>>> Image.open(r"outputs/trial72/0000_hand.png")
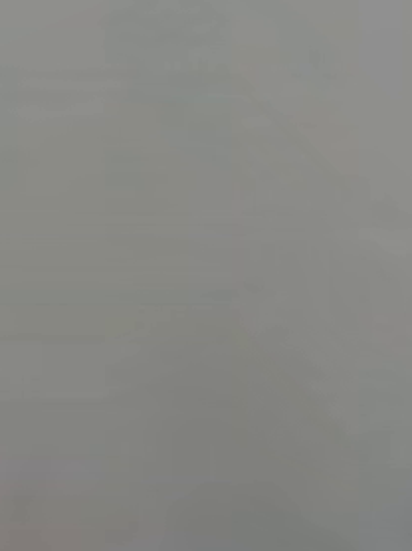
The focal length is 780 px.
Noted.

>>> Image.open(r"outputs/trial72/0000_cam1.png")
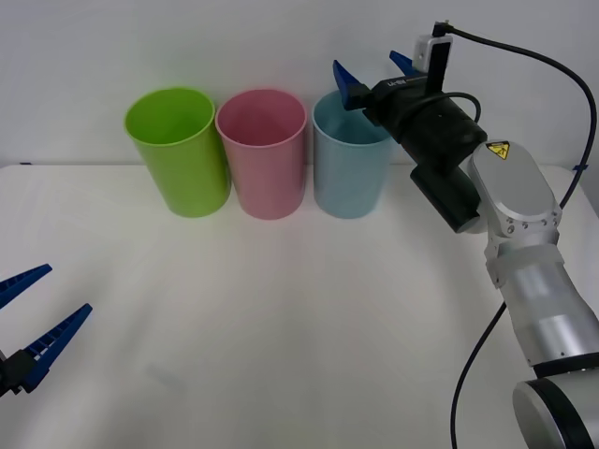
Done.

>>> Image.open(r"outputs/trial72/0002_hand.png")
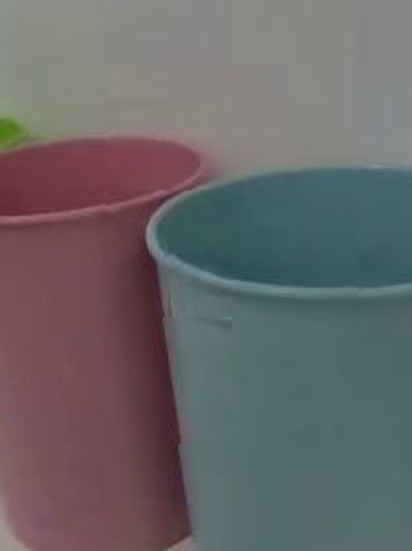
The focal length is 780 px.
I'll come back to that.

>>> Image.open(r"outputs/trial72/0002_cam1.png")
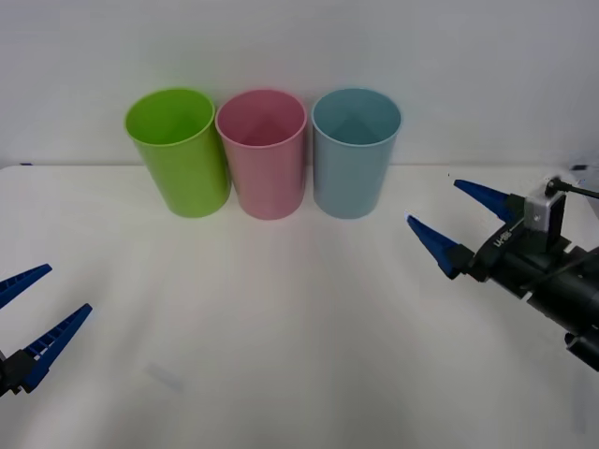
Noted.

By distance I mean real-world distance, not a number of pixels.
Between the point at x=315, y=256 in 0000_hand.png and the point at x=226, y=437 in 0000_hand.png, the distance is 59 mm.
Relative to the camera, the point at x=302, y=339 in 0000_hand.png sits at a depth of 200 mm.
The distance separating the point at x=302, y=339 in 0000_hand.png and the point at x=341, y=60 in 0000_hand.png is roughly 68 mm.
